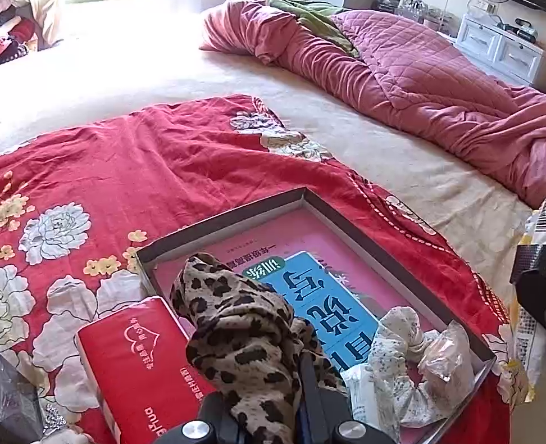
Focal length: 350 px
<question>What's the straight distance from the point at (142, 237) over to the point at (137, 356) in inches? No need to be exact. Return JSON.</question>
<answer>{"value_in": 8}</answer>
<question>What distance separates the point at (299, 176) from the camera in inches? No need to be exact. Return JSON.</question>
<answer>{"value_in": 19}</answer>
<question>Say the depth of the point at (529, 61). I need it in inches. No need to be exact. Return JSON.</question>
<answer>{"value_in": 52}</answer>
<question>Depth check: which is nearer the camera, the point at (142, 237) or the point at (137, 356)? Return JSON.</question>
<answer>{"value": "point at (137, 356)"}</answer>
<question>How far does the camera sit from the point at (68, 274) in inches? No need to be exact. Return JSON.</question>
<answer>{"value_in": 13}</answer>
